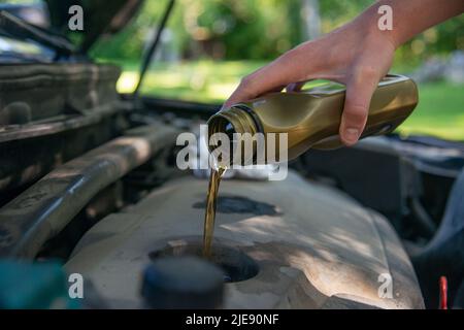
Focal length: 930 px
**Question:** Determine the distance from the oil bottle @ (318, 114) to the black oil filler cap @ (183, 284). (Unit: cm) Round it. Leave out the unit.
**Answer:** 29

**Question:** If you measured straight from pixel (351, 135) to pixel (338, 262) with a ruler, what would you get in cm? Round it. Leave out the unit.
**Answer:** 15

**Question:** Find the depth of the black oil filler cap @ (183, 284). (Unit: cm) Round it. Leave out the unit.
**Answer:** 72

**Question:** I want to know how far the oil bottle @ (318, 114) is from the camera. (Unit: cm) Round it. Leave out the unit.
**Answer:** 94

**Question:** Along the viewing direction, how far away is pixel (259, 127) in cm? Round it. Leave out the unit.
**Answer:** 88

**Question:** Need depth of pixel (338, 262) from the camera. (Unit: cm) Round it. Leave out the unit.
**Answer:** 101

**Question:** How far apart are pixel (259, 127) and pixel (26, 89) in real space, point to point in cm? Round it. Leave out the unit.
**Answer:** 29

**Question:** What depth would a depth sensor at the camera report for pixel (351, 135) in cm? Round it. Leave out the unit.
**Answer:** 94

